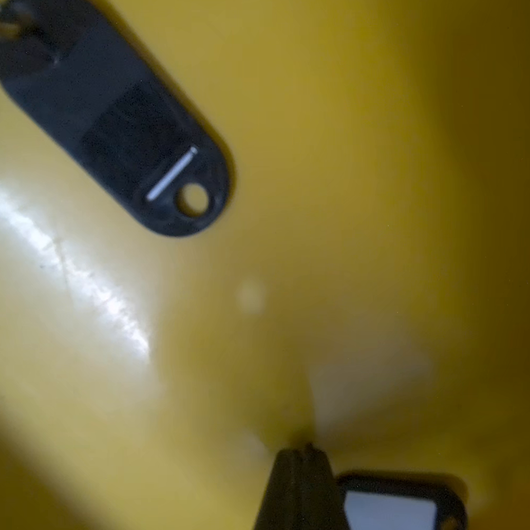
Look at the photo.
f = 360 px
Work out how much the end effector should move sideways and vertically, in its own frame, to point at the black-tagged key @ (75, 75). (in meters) 0.041 meters to the left and 0.087 meters up.
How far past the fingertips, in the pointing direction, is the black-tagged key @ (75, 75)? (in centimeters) About 0.9 centimeters.
